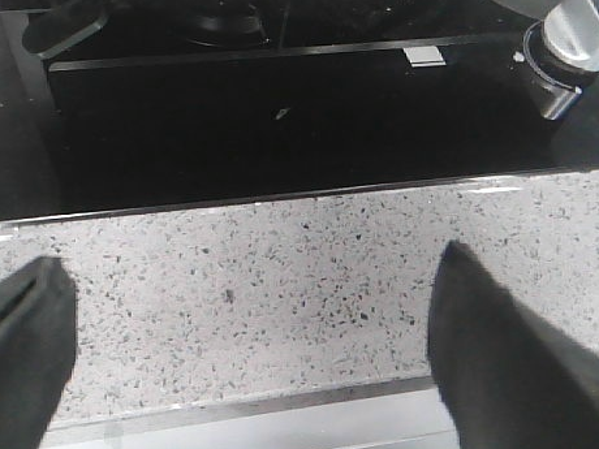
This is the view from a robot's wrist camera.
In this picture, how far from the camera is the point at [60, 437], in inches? 9.8
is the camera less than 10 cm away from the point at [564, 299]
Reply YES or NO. NO
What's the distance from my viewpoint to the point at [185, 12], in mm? 340
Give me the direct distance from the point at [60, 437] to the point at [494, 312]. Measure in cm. 20.3
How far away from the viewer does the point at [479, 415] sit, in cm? 10.0
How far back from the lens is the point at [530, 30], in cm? 35.7
